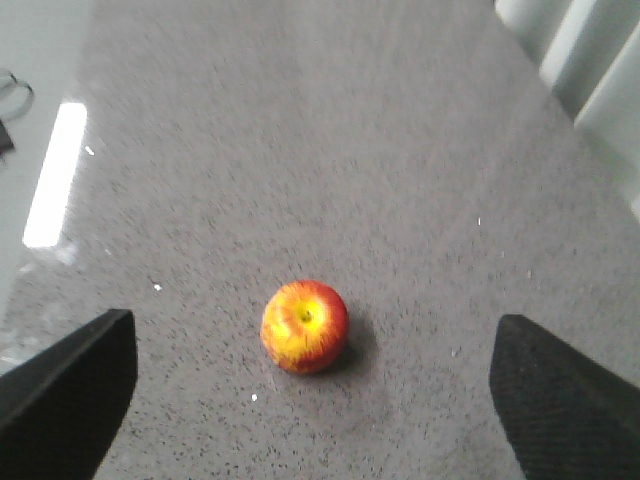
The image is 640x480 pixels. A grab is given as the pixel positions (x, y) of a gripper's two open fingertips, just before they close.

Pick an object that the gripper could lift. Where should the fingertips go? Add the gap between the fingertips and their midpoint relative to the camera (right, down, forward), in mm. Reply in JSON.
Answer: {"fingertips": [[250, 327], [358, 338]], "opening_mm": 90, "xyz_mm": [-11, 90, 410]}

